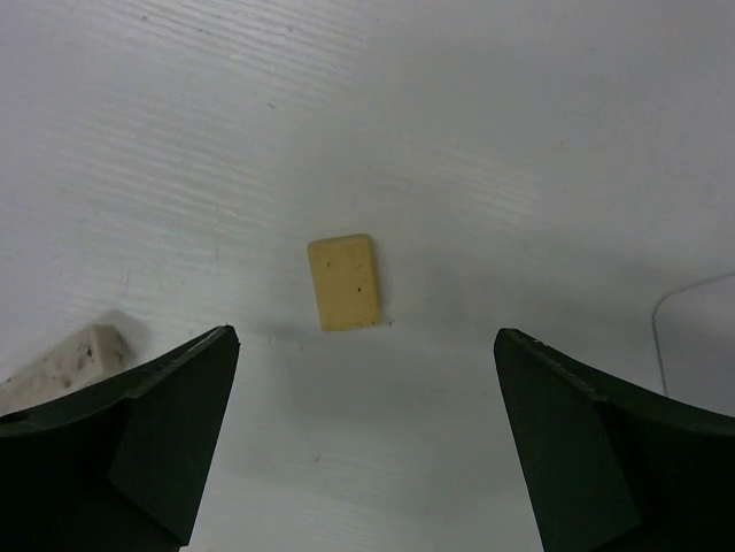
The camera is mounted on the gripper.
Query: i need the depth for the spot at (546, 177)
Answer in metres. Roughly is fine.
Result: 0.16
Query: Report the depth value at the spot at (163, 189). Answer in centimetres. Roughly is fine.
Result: 16
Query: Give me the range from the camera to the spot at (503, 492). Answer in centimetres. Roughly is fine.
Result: 20
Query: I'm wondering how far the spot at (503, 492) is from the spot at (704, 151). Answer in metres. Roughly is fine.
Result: 0.16
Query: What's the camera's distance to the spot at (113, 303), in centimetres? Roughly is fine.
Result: 17
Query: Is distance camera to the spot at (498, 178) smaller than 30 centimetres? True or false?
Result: true
